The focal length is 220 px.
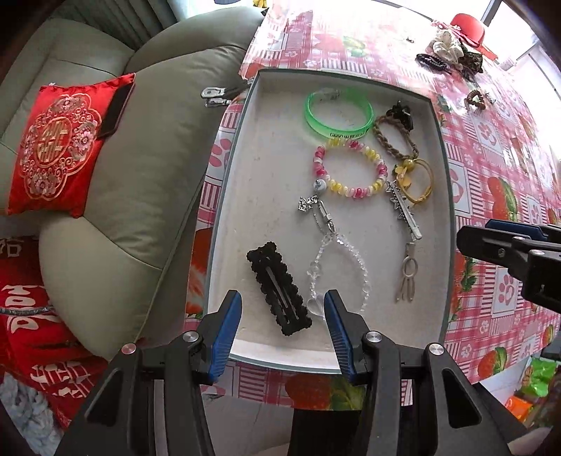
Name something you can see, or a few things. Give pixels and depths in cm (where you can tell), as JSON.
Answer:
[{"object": "grey sofa", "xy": [133, 140], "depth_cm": 33.6}, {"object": "clear crystal charm chain", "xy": [330, 267]}, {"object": "silver earring", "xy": [407, 272], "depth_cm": 18.0}, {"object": "red cushion", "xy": [63, 147]}, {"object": "black hair clip", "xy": [279, 282], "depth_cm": 18.4}, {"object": "green bangle", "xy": [338, 114]}]

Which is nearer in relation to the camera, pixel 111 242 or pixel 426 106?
pixel 426 106

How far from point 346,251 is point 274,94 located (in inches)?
7.76

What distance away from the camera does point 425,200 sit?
18.8 cm

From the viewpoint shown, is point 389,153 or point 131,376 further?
point 389,153

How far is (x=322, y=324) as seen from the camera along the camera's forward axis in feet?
0.592

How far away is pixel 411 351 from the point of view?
6.8 centimetres

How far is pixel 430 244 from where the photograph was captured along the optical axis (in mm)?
182

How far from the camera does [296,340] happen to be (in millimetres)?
180

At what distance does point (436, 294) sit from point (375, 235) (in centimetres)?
8.6

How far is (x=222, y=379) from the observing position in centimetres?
18.0

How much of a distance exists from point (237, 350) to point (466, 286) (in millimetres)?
251

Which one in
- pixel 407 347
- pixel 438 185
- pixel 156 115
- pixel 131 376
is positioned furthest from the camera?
pixel 156 115

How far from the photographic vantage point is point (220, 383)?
17.9 cm

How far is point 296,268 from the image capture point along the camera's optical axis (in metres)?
0.188

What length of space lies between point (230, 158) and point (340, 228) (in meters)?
0.116

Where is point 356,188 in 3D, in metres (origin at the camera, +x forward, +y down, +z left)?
(0.190, -0.047, -0.068)

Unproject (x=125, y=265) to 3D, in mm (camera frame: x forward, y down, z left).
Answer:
(309, 46, 278)
